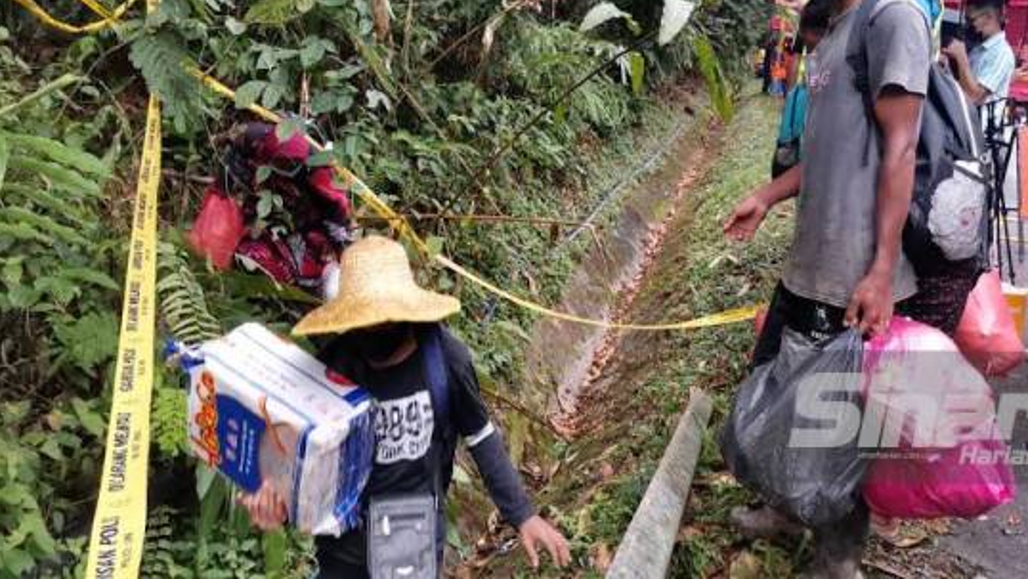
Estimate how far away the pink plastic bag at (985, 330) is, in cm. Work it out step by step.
Endpoints: (977, 279), (1014, 368)
True size ~ 32.6 cm
Apparent size = sqrt((1014 - 977)**2 + (368 - 279)**2) = 96 px
Focal length ~ 820 px
Depth = focal length * true size / apparent size = 820 * 32.6 / 96 = 278.5 cm
